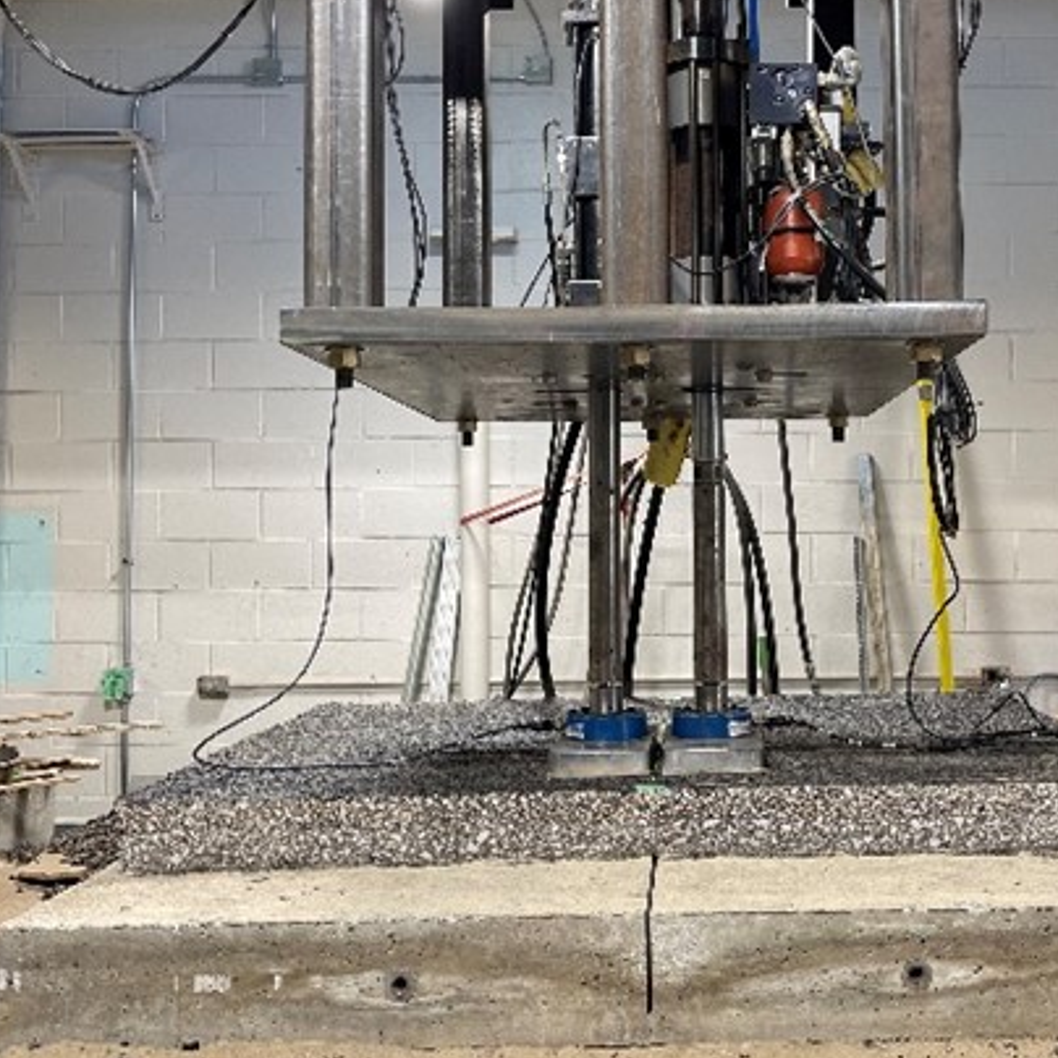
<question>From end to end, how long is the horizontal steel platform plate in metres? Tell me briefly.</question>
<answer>Looks like 0.99 metres.</answer>
